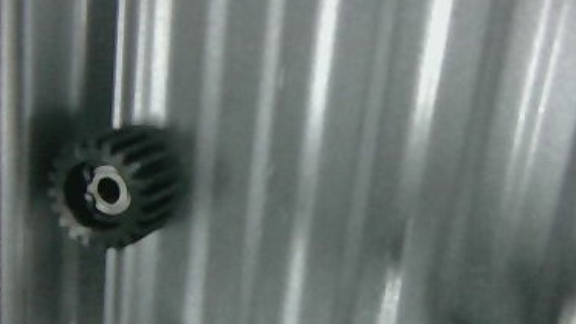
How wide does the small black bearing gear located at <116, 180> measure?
Something like 2.5 cm.

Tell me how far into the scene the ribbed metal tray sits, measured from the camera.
Estimated at 13.4 cm.

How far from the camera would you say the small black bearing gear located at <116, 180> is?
Estimated at 13.2 cm.

